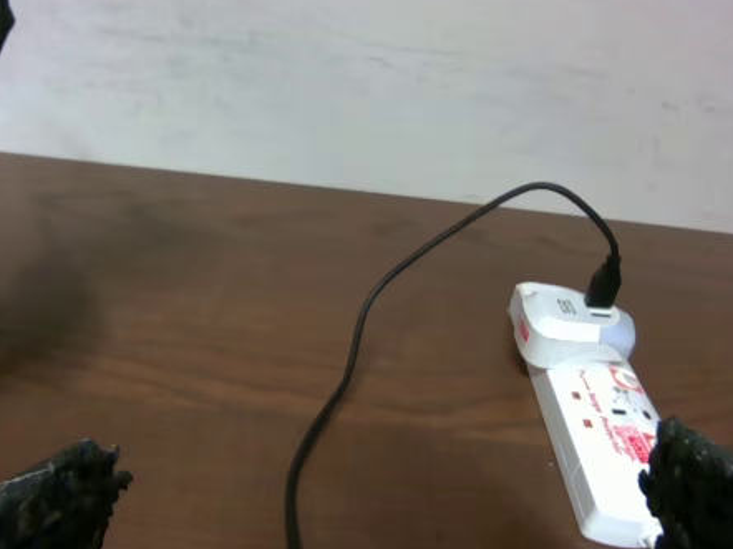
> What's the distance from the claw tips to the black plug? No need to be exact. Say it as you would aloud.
thirty-two centimetres
